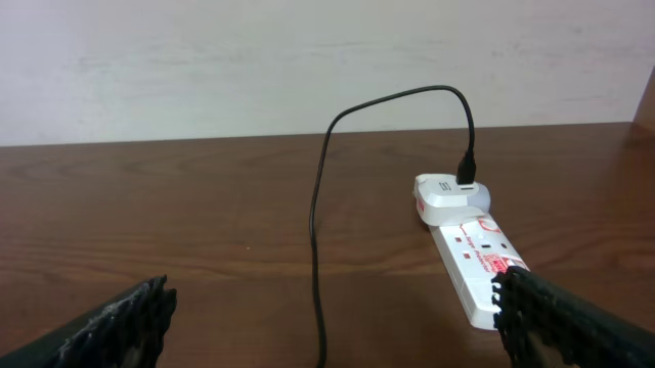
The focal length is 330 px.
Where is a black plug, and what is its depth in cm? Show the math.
Location: (467, 164)
Opposite edges: (466, 152), (466, 184)
Apparent size = 184 - 152 = 32 px
Physical size ≈ 3.3 cm
Depth = focal length * physical size / apparent size = 330 * 3.3 / 32 = 34.0 cm
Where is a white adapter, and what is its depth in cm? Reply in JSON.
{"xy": [478, 254], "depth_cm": 30.0}
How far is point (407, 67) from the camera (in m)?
0.559
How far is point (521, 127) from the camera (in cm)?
60.7
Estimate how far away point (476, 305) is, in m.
0.258
